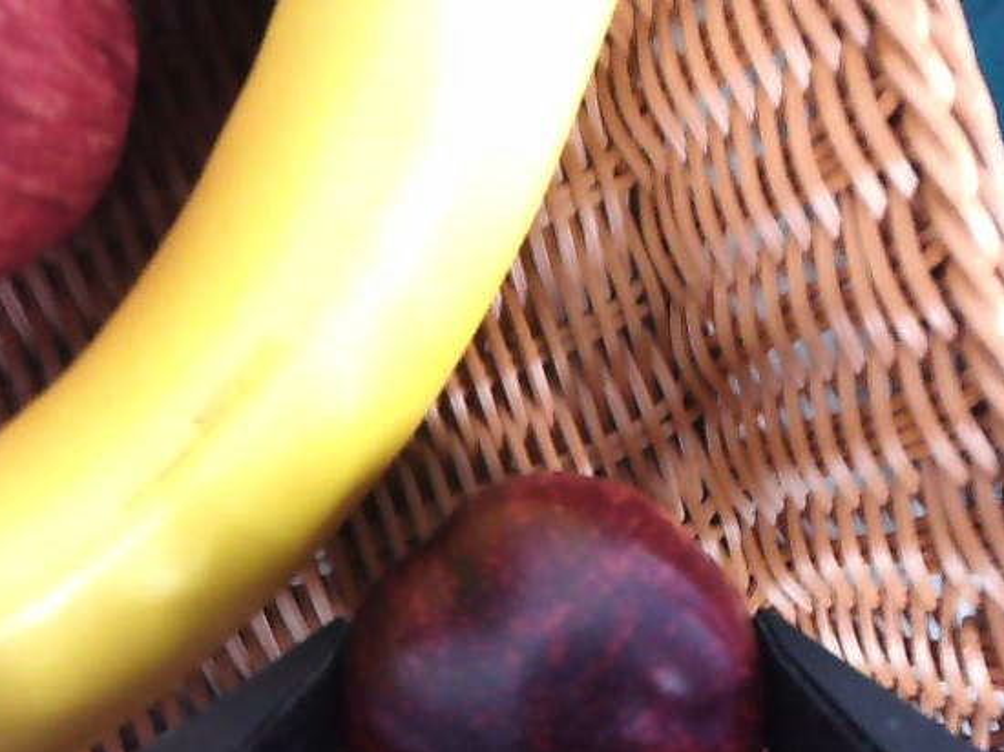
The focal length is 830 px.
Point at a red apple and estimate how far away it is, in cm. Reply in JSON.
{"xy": [30, 128], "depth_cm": 9.7}
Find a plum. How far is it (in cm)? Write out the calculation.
Position in the image: (550, 676)
Endpoints: (344, 674), (760, 674)
Span in the image = 760 - 344 = 416 px
True span ≈ 5.2 cm
Depth = focal length * true span / span in the image = 830 * 5.2 / 416 = 10.4 cm
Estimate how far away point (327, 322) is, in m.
0.10
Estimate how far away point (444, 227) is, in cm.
10.4
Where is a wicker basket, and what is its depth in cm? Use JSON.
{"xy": [833, 365], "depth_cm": 12.9}
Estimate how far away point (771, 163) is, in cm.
12.4
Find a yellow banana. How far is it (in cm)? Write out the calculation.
Position in the image: (285, 365)
Endpoints: (132, 292), (382, 466)
Span in the image = sqrt((382 - 132)^2 + (466 - 292)^2) = 305 px
True span ≈ 4.0 cm
Depth = focal length * true span / span in the image = 830 * 4.0 / 305 = 10.9 cm
